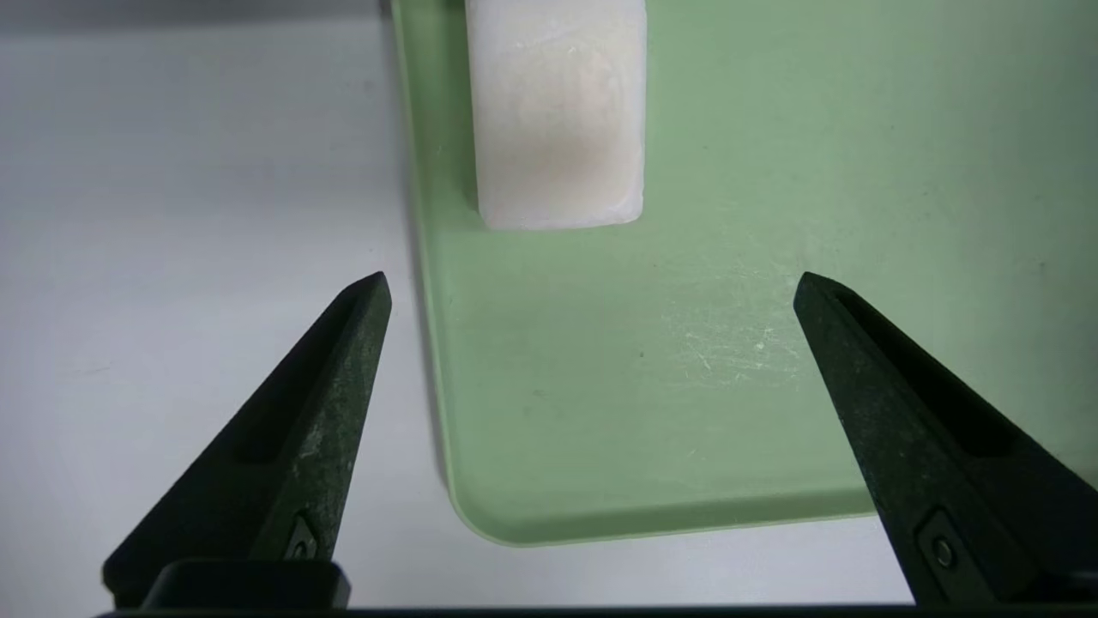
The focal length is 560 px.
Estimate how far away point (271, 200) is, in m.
0.218
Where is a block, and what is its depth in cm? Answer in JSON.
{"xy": [558, 111], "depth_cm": 18.7}
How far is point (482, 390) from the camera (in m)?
0.245
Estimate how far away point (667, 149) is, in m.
0.221
